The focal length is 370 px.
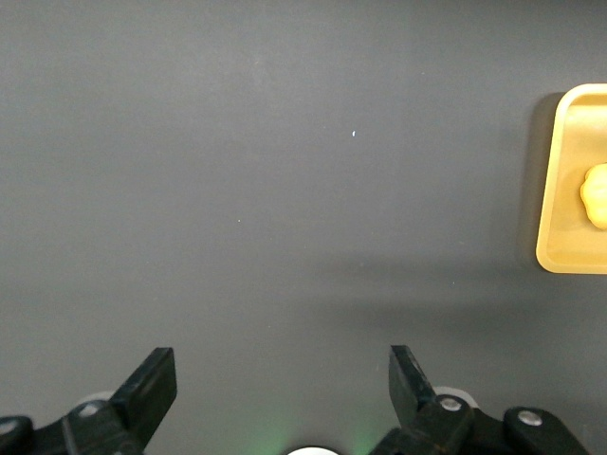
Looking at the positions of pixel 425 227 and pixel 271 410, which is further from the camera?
pixel 271 410

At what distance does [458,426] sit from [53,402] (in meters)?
0.803

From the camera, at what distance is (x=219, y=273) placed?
59.9cm

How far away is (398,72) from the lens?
52.2cm

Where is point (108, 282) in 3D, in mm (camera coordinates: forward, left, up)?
(612, 332, -86)

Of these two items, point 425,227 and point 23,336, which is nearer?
point 425,227

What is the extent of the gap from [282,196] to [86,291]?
0.372m

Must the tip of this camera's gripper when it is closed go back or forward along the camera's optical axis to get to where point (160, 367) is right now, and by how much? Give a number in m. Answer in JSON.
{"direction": "back", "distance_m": 0.028}

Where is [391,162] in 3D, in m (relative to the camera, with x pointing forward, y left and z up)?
(0.548, -0.126, 0.103)

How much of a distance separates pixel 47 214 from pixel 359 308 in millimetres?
530

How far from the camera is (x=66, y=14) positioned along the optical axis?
530mm

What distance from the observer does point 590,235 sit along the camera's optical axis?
549 millimetres

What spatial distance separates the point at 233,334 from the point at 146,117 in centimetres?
37.3

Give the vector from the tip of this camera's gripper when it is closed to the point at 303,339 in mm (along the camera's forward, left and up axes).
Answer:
(450, -6, -119)

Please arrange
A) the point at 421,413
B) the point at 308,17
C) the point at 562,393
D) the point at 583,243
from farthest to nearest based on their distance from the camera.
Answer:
the point at 562,393 > the point at 583,243 > the point at 308,17 > the point at 421,413

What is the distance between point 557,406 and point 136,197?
0.774 metres

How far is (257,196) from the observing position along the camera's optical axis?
57.0cm

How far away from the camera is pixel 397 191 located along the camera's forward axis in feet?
1.826

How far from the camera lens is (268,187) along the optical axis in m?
0.566

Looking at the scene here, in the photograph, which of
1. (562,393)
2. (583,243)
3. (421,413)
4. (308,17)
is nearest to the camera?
(421,413)

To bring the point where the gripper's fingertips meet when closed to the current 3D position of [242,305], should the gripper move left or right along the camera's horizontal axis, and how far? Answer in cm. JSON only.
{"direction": "left", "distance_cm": 9.6}

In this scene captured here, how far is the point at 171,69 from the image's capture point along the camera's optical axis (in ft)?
1.765

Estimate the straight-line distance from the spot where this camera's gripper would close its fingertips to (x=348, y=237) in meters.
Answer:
0.421

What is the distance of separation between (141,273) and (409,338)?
1.490 ft

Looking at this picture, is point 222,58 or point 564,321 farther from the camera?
point 564,321

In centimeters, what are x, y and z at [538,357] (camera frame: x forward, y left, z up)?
(59.7, -38.0, -20.7)

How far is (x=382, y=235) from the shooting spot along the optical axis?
57.1 cm
